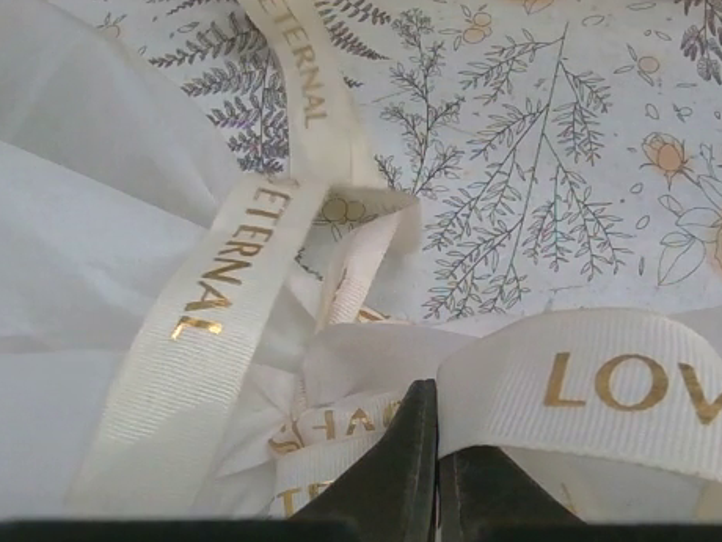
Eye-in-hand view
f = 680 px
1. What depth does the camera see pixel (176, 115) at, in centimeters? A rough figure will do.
22 centimeters
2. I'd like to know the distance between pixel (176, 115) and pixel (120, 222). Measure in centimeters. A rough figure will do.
5 centimeters
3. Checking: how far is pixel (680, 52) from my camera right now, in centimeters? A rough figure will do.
28 centimeters
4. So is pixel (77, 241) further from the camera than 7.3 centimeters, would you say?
Yes
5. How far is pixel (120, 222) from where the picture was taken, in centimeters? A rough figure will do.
19 centimeters
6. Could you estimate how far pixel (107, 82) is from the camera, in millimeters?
216 millimeters
